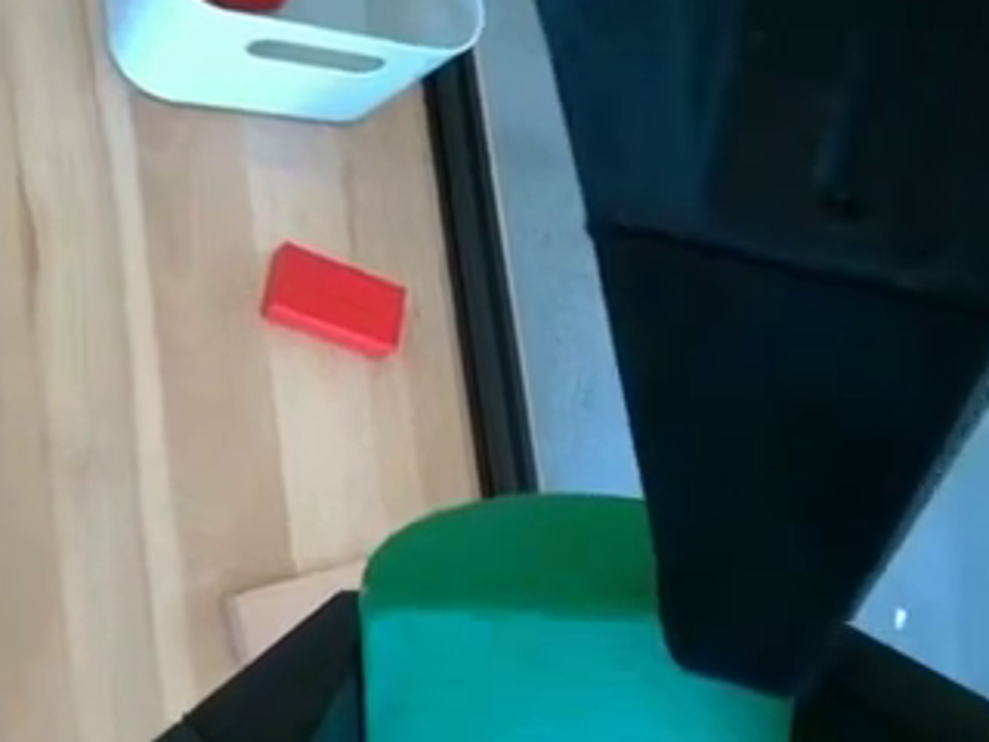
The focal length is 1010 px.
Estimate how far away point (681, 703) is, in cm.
9.0
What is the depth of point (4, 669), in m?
0.357
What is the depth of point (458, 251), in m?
0.481
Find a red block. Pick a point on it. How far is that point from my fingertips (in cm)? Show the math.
Where the fingertips would meet: pixel (537, 649), depth ≈ 10.9 cm
Red block: pixel (335, 301), depth ≈ 43.8 cm
Ahead = object depth − fingertip depth = 43.8 − 10.9 = 32.9 cm
Right of the fingertips ≈ -5.6 cm
Down from the fingertips ≈ -9.5 cm
Total distance = √(ahead² + right² + down²) = √(32.9² + (-5.6)² + (-9.5)²) = 34.7 cm
